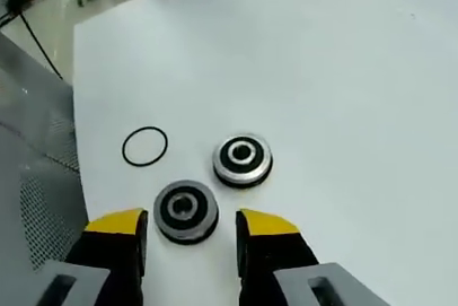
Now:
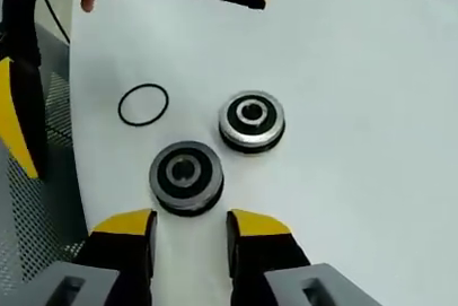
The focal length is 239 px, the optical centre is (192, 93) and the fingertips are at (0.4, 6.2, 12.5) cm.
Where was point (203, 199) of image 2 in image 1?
[201, 229]
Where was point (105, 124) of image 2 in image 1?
[110, 163]
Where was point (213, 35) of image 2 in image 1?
[206, 76]
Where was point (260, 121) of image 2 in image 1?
[249, 160]
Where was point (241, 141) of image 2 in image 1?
[234, 179]
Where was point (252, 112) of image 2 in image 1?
[241, 153]
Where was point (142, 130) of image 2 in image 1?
[145, 170]
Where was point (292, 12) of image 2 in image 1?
[280, 43]
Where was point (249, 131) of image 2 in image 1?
[240, 170]
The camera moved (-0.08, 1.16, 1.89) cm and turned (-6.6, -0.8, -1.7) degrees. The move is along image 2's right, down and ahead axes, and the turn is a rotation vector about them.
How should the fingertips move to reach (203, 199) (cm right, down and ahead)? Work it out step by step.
Same point in image 1: (201, 229)
Lens distortion: too large to triangulate
Depth ≈ 11.7 cm
Right of the camera ≈ 0.6 cm
Down from the camera ≈ 5.5 cm
Offset = (right, down, depth) - fingertips = (0.6, 5.5, 11.7) - (0.4, 6.2, 12.5) = (0.2, -0.7, -0.8) cm
Would closing now pinch that exact spot? yes
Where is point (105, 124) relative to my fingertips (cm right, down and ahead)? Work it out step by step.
Same point in image 1: (110, 163)
Lens distortion: small
Without the rotation = (110, 163) rotated by (6.6, 0.8, 1.7) degrees = (114, 131)
Parallax in x = 114 - 105 = 9 px, too small to triangulate
Depth ≈ 18.2 cm
Right of the camera ≈ -7.0 cm
Down from the camera ≈ 2.5 cm
Offset = (right, down, depth) - fingertips = (-7.0, 2.5, 18.2) - (0.4, 6.2, 12.5) = (-7.4, -3.7, 5.7) cm
Would closing now pinch that exact spot? no
